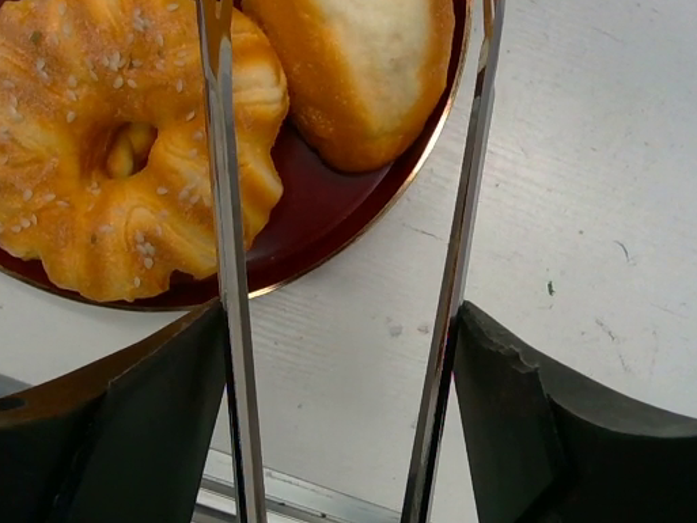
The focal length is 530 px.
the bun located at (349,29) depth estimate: 21.4 cm.
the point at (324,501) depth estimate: 31.4 cm.
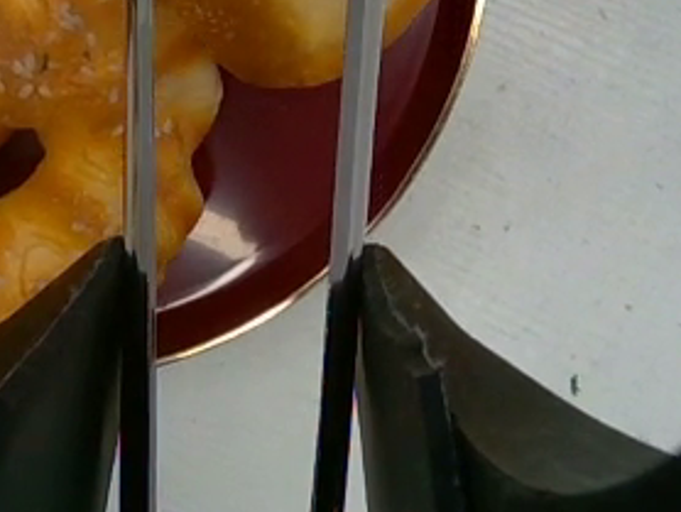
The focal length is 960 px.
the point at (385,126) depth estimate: 32.8 cm.
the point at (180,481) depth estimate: 37.0 cm.
